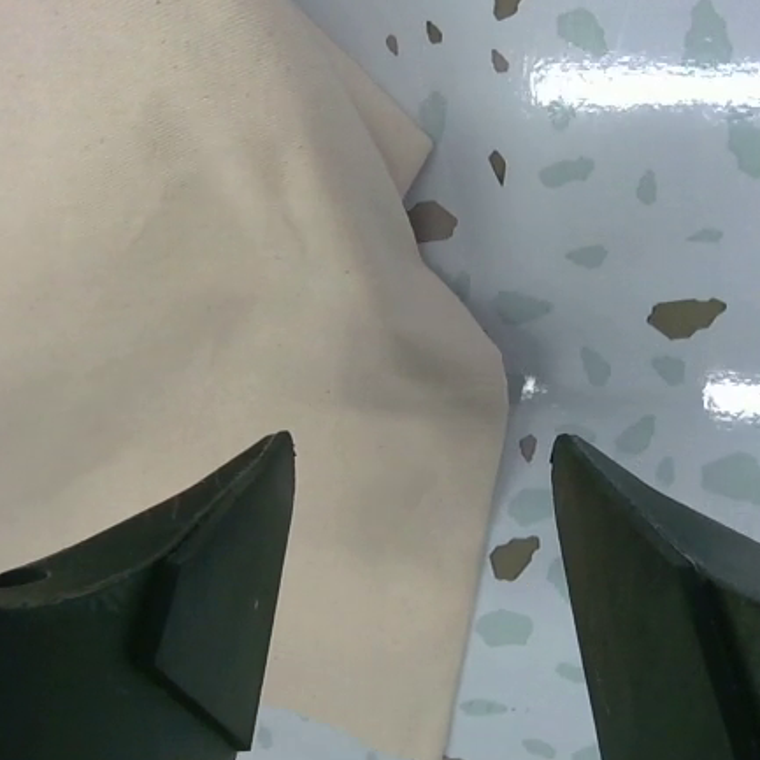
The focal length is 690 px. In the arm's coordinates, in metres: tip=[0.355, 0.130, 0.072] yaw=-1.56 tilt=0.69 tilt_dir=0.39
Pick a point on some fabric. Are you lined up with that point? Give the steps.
Fabric: at (136, 251)
Spot straight below the gripper: (475, 390)
Offset right in the picture ≈ -0.076 m
Offset up in the picture ≈ 0.041 m
Picture right, in the arm's axes = (cos(yaw), sin(yaw)) = (cos(-1.56), sin(-1.56)) = (0.011, -1.000)
Picture up, in the arm's axes = (-sin(yaw), cos(yaw)) = (1.000, 0.011)
Move = offset right · picture right + offset up · picture up = -0.076 · (0.011, -1.000) + 0.041 · (1.000, 0.011) = (0.040, 0.076) m
Goal = tip + move = (0.355, 0.130) + (0.040, 0.076) = (0.395, 0.206) m
Distance to move = √(0.040² + 0.076²) = 0.086 m
Lined up (within 0.02 m)? 0.086 ≥ 0.02, so no
